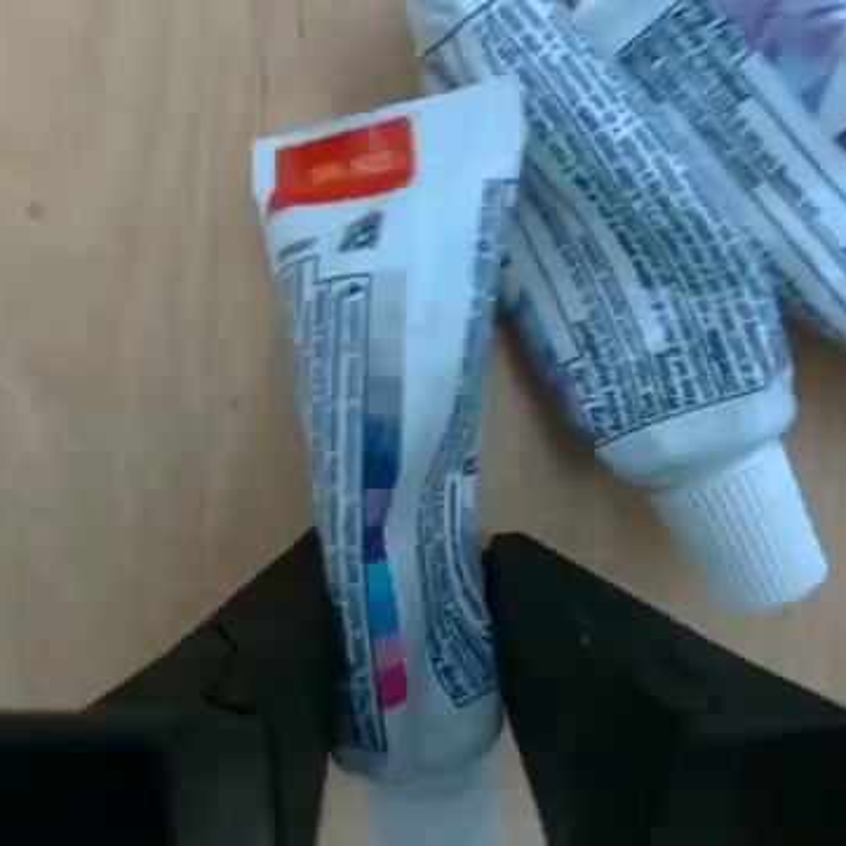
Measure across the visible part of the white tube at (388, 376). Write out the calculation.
Real size ~ 7.6 cm
Edges: (388, 109), (388, 779)
Size in pixels = 779 - 109 = 670 px
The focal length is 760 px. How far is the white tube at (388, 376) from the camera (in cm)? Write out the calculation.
Distance = focal length * real size / size in pixels = 760 * 7.6 / 670 = 8.6 cm
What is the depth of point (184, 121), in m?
0.104
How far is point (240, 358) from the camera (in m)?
0.104
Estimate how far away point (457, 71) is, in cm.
9.0
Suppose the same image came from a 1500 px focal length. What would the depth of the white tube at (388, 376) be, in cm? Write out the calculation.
Distance = focal length * real size / size in pixels = 1500 * 7.6 / 670 = 17.0 cm
